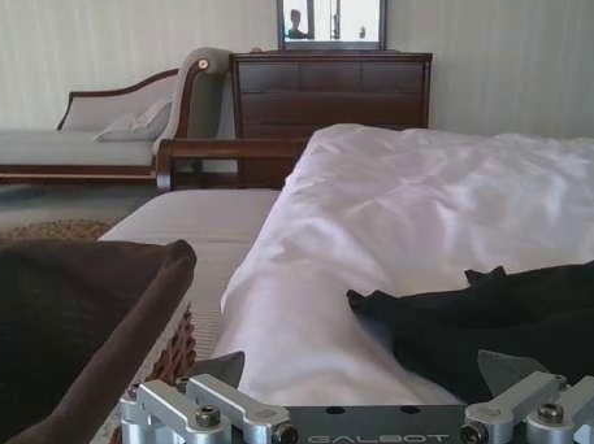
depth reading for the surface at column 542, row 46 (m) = 3.23
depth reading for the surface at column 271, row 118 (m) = 3.04
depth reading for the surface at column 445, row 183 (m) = 0.85
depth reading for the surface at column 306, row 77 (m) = 2.96
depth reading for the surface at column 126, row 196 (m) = 3.24
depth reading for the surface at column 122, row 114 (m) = 3.40
